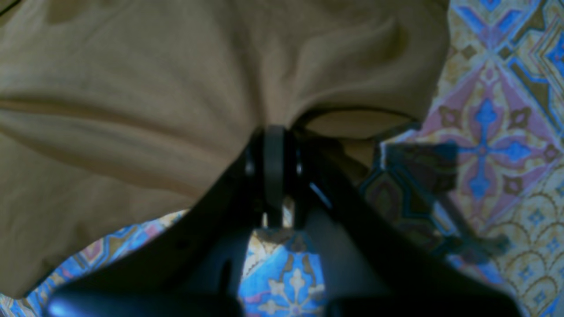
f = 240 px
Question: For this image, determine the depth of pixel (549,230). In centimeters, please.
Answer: 16.7

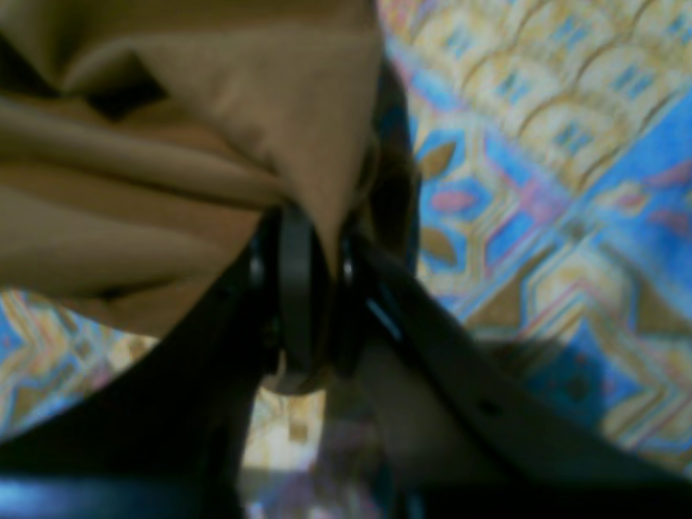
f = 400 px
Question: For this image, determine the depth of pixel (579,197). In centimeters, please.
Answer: 14.4

